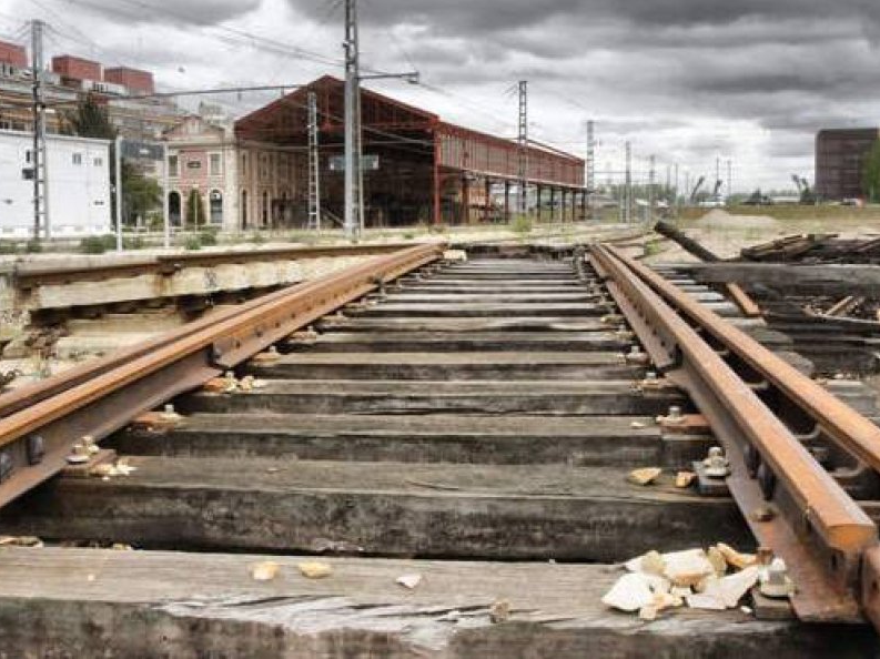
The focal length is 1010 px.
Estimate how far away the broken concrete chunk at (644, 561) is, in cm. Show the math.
Edges: (624, 564), (665, 570)
Actual span: about 8.4 cm
Span in the image = sqrt((665 - 624)^2 + (570 - 564)^2) = 41 px
Depth = focal length * actual span / span in the image = 1010 * 8.4 / 41 = 206.9 cm
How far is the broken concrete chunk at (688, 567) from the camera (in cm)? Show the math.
Edges: (663, 568), (714, 568)
Actual span: about 10.1 cm
Span in the image = 714 - 663 = 51 px
Depth = focal length * actual span / span in the image = 1010 * 10.1 / 51 = 200.0 cm
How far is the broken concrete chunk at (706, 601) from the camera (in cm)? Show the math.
Edges: (685, 601), (725, 604)
Actual span: about 7.6 cm
Span in the image = sqrt((725 - 685)^2 + (604 - 601)^2) = 40 px
Depth = focal length * actual span / span in the image = 1010 * 7.6 / 40 = 191.9 cm
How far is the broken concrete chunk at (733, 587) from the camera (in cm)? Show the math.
Edges: (717, 607), (760, 566)
Actual span: about 11.2 cm
Span in the image = sqrt((760 - 717)^2 + (607 - 566)^2) = 59 px
Depth = focal length * actual span / span in the image = 1010 * 11.2 / 59 = 191.7 cm
